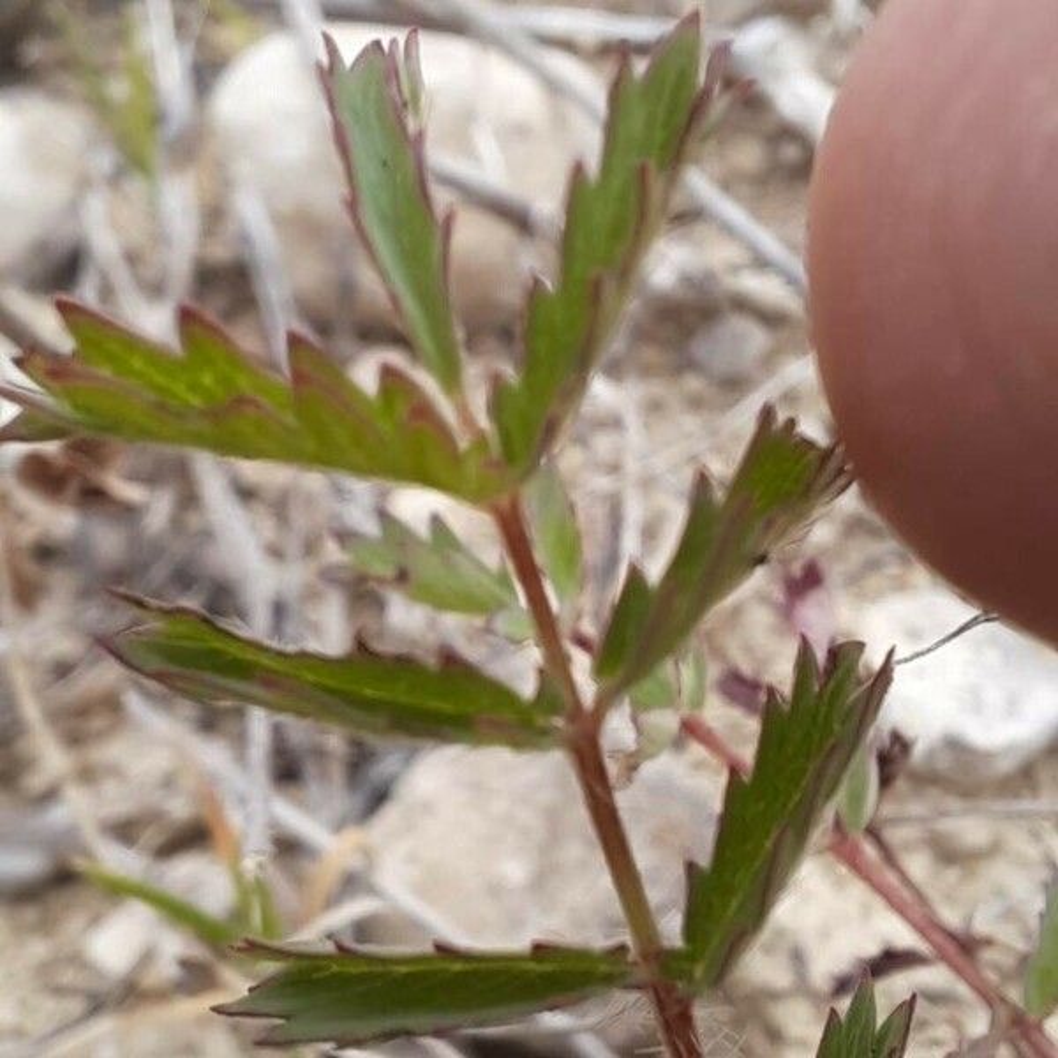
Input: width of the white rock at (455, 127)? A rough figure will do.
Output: 27 mm.
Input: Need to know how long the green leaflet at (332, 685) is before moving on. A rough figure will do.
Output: 14 mm.
